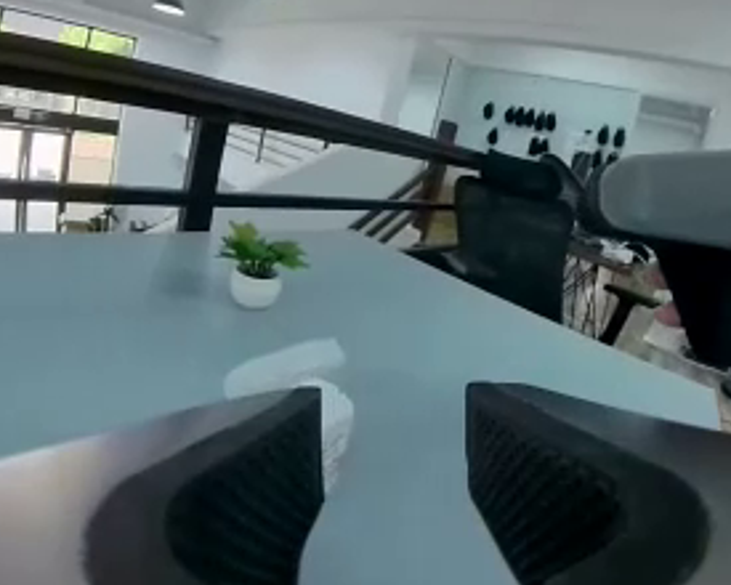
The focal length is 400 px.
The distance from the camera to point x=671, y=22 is 209.9 centimeters.
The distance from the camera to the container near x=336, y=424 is 24.0 centimeters.
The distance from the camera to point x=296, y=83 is 470.3 centimeters.
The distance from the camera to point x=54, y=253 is 45.7 centimeters.
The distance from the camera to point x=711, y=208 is 9.6 centimeters.
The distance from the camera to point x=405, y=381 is 42.7 centimeters.
